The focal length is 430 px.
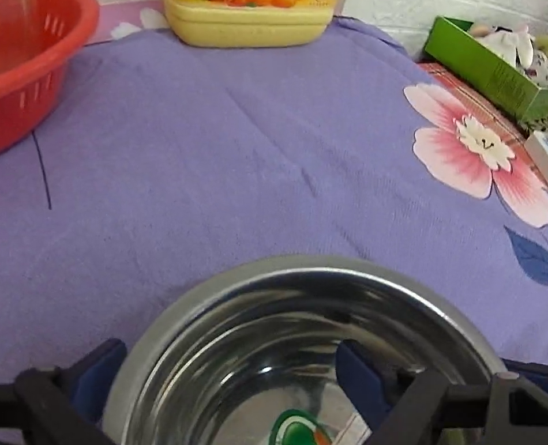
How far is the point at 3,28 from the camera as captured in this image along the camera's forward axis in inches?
7.33

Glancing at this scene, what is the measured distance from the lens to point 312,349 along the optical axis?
0.529ft

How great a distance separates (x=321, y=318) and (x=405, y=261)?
0.092 meters

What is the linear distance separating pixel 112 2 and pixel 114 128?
0.597 ft

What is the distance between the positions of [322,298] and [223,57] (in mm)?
239

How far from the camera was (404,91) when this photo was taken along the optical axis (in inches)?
13.90

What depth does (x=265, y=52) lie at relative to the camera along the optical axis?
1.116 feet

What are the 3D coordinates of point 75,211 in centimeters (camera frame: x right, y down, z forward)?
(-9.7, -0.6, 19.6)

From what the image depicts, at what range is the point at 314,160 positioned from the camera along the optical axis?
259 millimetres

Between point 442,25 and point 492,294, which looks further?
point 442,25

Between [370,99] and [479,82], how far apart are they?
15.13 inches

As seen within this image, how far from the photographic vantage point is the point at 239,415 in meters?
0.153

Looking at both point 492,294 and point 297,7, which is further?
point 297,7

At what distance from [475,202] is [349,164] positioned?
96 mm

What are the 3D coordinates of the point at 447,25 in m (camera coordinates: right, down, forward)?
(0.283, -0.320, 0.605)

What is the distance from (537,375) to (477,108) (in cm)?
50.1

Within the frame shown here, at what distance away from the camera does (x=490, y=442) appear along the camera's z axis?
6.1 centimetres

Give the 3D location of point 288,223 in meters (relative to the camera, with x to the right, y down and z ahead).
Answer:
(0.008, 0.000, 0.222)

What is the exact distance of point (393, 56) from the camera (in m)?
0.397

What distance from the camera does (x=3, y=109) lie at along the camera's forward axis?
0.177 m

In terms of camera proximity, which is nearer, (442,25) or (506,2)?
(442,25)

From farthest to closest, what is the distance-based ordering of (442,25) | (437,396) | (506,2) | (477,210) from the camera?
(506,2) > (442,25) > (477,210) > (437,396)

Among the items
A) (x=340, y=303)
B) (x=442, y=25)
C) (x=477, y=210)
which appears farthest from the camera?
(x=442, y=25)
